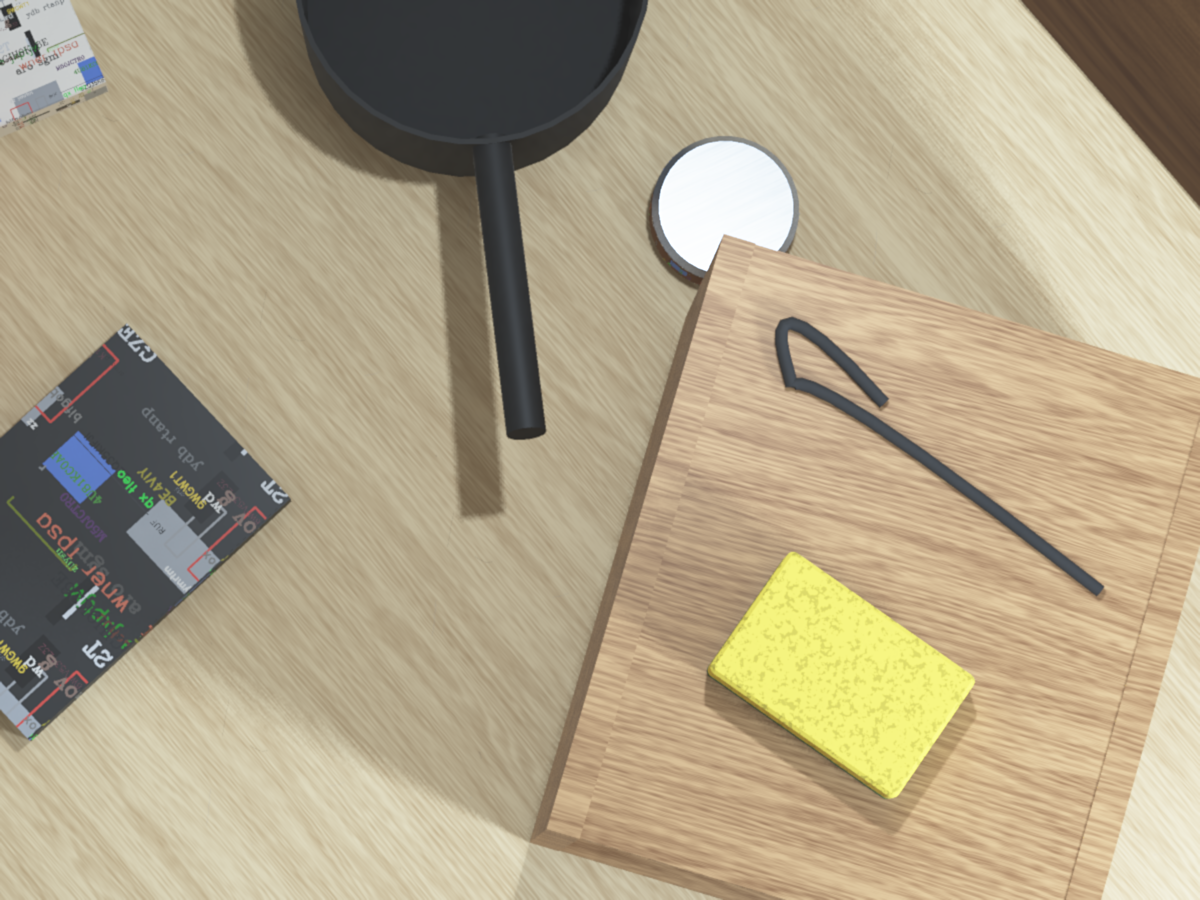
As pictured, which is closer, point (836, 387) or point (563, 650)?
point (836, 387)

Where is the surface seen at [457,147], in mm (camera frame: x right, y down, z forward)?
(-79, -168, 2316)

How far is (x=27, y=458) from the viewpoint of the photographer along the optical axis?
2.37 meters

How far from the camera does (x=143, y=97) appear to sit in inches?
95.08

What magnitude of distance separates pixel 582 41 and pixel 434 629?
13.91 inches

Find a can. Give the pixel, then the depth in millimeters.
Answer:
[721, 202], 2388 millimeters

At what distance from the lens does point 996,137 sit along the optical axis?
2436mm

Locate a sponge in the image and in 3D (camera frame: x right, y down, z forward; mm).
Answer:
[840,676], at (120, 113, 2077)

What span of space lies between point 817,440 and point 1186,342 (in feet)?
1.27

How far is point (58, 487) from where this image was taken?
2.37m

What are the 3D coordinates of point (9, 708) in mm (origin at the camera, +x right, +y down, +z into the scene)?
(-333, 146, 2352)

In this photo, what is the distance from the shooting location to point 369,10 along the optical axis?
2.42 metres

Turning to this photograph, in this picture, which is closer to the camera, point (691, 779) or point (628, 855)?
point (691, 779)

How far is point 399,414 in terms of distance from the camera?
7.875 feet

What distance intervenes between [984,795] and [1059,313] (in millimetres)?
417

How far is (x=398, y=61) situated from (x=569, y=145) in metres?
0.11

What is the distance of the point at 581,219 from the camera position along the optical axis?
241.9 centimetres

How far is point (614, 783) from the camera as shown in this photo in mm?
2094
